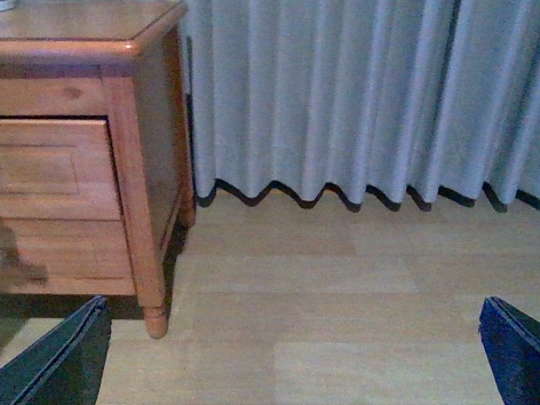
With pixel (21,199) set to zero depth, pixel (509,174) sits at 56.8 centimetres.
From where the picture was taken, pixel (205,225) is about 112.8 centimetres away.
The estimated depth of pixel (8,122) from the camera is 56.0 centimetres.
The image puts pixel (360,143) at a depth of 110.3 centimetres.
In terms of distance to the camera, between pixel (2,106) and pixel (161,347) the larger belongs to pixel (161,347).
